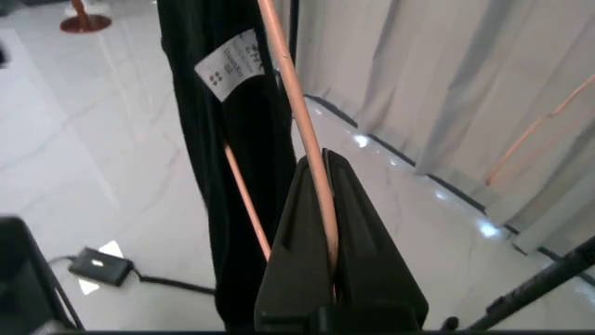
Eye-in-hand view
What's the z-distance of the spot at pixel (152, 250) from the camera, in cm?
121.6 cm.

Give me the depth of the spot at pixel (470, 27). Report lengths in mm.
1147 mm.

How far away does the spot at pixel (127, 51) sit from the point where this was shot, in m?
2.349 m.

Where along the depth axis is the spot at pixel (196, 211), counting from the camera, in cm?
136.3 cm.

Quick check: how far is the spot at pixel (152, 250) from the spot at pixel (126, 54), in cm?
178.8 cm.

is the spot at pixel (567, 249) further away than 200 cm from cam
No.

